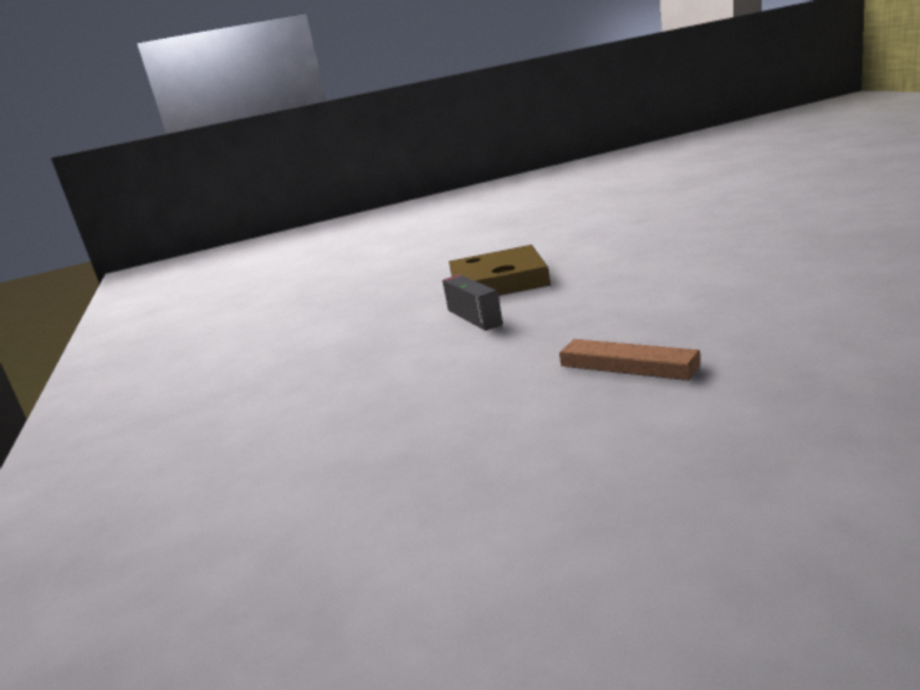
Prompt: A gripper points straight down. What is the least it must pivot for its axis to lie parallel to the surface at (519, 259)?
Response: approx. 89 degrees

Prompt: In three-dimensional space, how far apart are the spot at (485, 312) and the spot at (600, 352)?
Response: approx. 5 inches

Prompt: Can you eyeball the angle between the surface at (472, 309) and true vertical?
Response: approx. 0 degrees

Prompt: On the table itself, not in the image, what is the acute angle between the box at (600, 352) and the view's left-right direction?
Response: approx. 34 degrees

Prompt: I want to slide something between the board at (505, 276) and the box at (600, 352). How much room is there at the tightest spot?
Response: approx. 6 inches

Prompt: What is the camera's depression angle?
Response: approx. 23 degrees

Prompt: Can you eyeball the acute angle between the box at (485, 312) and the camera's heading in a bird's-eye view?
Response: approx. 23 degrees

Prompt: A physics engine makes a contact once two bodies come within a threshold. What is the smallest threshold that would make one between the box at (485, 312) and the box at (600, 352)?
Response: approx. 3 inches

